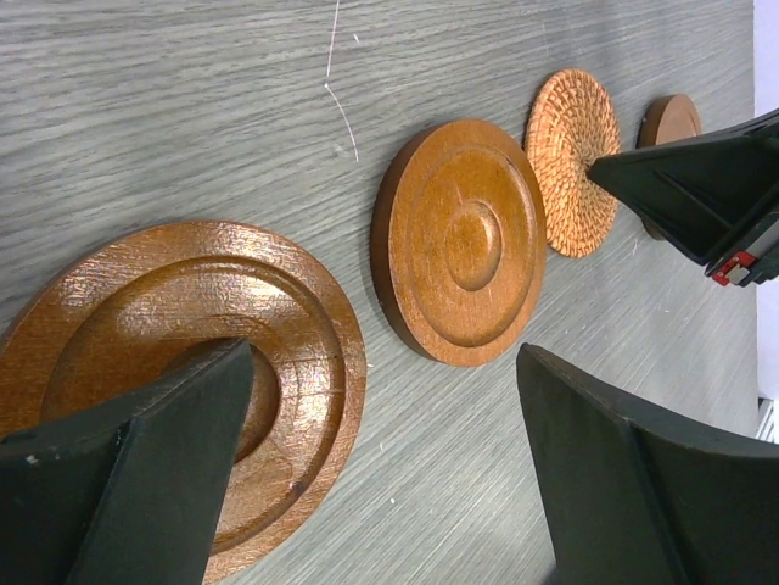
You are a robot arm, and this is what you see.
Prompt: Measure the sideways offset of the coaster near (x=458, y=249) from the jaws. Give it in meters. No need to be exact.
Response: right 0.03

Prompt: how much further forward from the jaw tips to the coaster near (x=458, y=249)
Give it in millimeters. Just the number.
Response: 70

